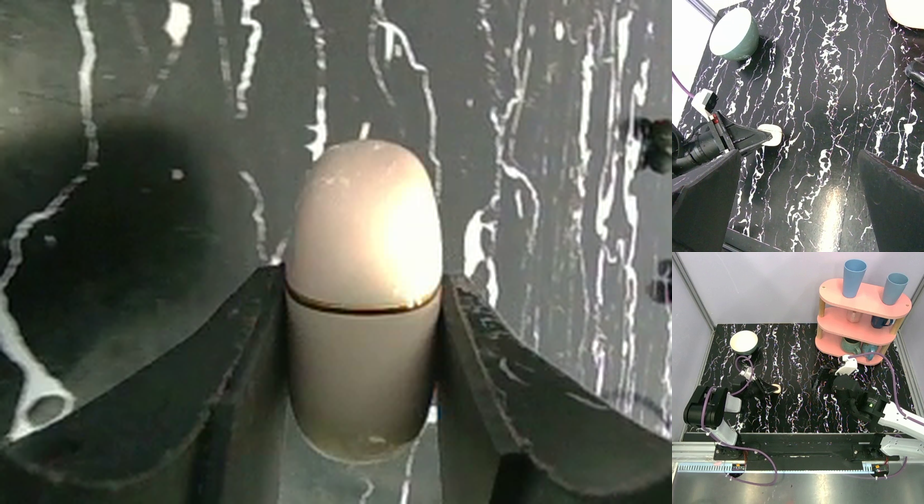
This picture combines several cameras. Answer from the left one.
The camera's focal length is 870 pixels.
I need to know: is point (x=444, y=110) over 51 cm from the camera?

nope

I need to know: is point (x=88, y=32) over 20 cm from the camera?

nope

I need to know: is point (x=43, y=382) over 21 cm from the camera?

nope

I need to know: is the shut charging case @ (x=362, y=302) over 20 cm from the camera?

nope

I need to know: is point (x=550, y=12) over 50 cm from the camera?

nope

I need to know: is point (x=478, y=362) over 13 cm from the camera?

nope

